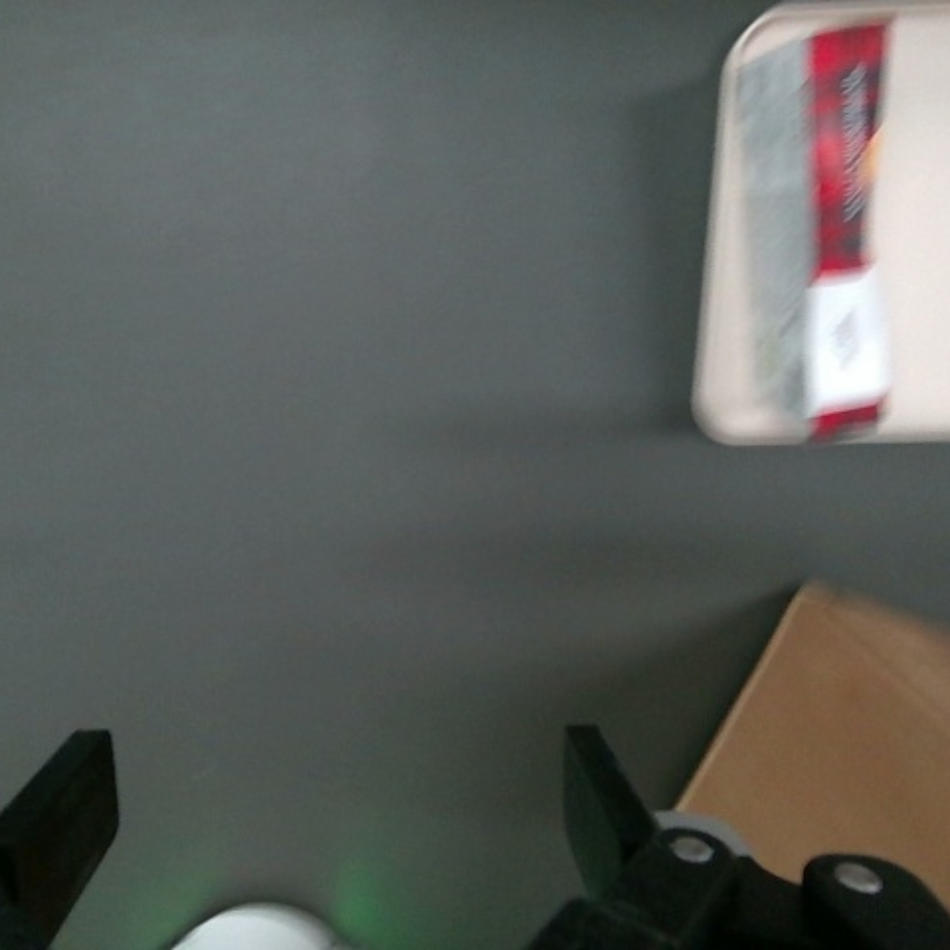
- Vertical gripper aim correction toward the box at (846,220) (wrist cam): up
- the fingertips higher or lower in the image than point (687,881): higher
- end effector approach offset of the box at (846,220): 0.28 m
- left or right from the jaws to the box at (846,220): right
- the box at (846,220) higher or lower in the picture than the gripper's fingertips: higher
